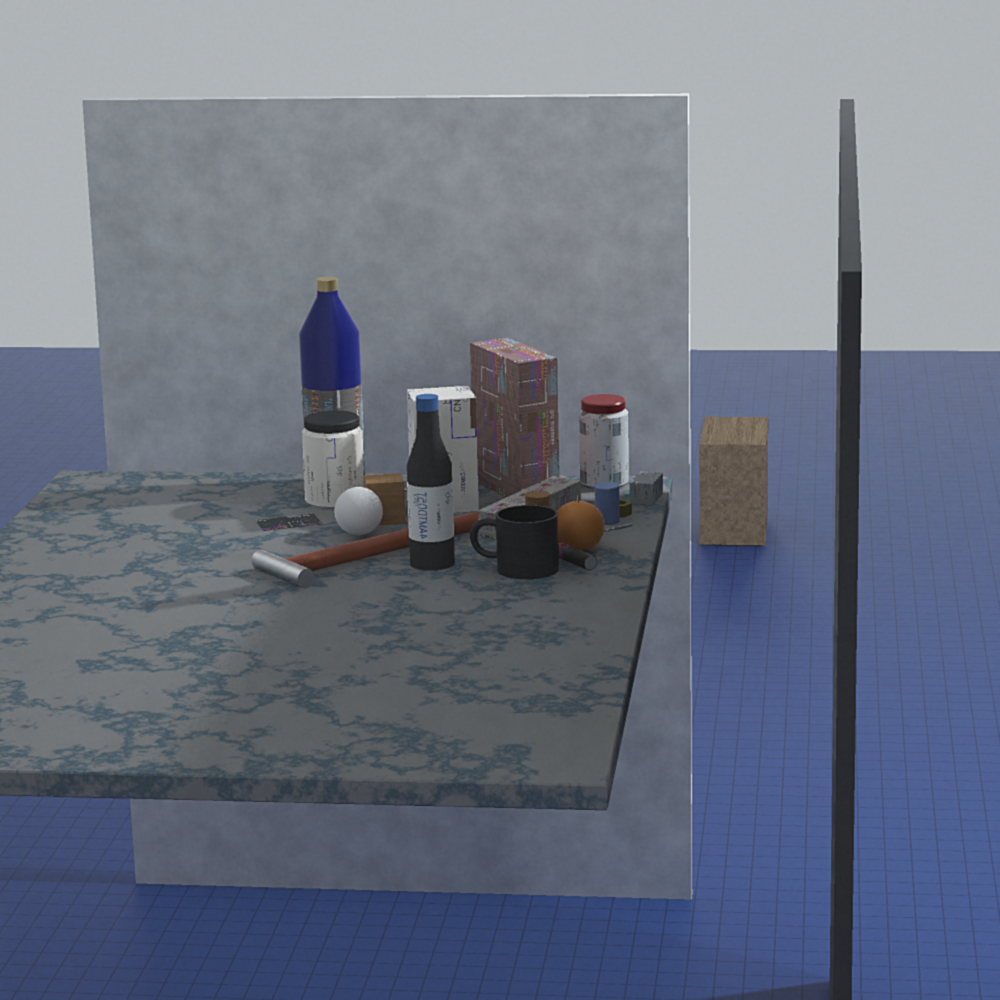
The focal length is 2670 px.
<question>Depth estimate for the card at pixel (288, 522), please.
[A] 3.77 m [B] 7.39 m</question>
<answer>A</answer>
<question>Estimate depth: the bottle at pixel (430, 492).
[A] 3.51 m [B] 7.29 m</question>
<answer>A</answer>
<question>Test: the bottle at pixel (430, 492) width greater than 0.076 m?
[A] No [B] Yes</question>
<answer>A</answer>
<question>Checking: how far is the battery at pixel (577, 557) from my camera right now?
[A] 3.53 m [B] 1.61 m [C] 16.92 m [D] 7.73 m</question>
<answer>A</answer>
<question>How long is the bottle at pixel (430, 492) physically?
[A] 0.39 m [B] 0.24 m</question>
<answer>B</answer>
